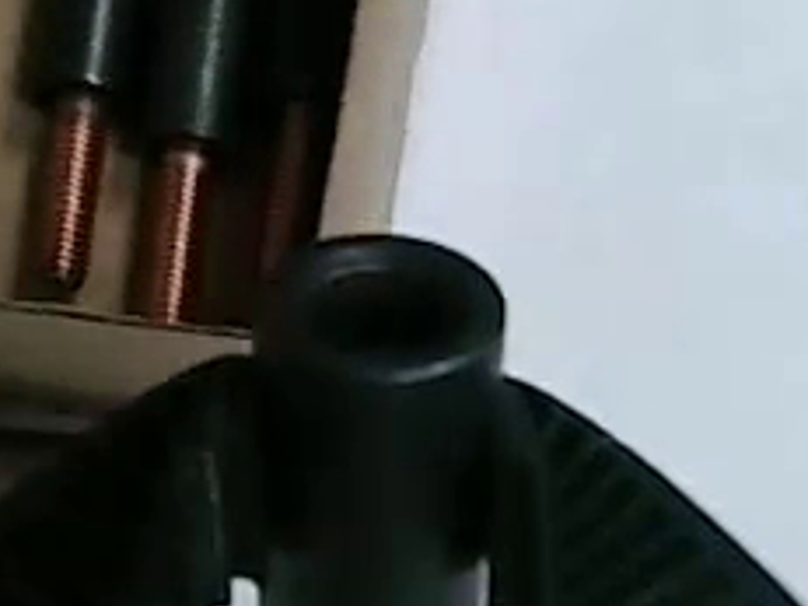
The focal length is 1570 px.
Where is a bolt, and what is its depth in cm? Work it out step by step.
Pixel: (85, 47)
Edge pixels: (30, 66), (133, 83)
Size in the image = √((133 − 30)² + (83 − 66)²) = 104 px
Real size ≈ 1.8 cm
Distance from the camera = focal length × real size ÷ size in the image = 1570 × 1.8 ÷ 104 = 27.2 cm
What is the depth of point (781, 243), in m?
0.266
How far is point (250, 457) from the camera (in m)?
0.132
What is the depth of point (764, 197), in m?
0.270
